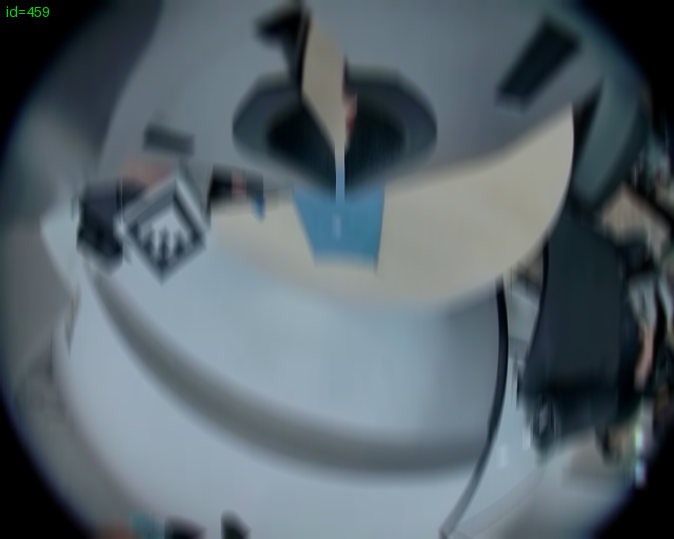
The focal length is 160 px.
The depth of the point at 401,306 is 0.582 m.
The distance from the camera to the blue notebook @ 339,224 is 0.280 m.
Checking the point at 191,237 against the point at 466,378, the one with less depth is the point at 191,237.
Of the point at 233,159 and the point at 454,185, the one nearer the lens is the point at 233,159.
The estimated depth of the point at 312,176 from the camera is 0.079 m.
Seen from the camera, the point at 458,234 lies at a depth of 0.223 m.
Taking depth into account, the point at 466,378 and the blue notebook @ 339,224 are 1.199 m apart.
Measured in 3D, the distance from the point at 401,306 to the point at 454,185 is 0.497 m.
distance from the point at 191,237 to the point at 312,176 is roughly 0.114 m
